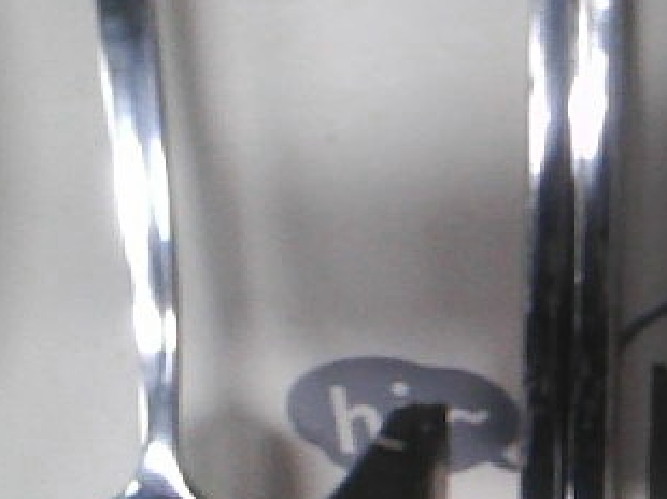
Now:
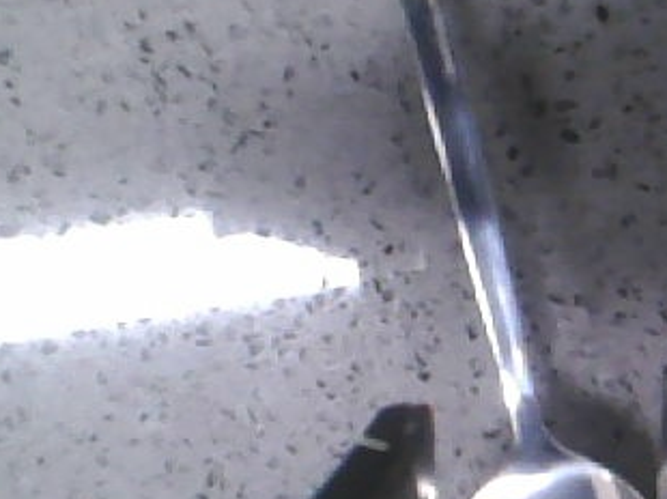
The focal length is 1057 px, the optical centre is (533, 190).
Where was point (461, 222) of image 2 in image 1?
out of view
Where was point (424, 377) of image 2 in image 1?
out of view
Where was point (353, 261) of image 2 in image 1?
out of view
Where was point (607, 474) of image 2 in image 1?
out of view
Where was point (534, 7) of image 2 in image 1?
out of view
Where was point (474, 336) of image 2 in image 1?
out of view
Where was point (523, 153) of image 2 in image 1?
out of view
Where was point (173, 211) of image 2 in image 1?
out of view
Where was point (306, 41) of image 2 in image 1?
out of view
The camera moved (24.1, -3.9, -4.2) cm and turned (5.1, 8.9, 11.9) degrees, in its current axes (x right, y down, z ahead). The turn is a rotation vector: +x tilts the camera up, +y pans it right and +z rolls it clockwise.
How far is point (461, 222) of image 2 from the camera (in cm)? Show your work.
Same point in image 1: out of view, so can't triangulate
Depth by eye ≈ 17.8 cm
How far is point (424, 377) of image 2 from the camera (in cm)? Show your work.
Same point in image 1: out of view, so can't triangulate
Depth by eye ≈ 18.3 cm
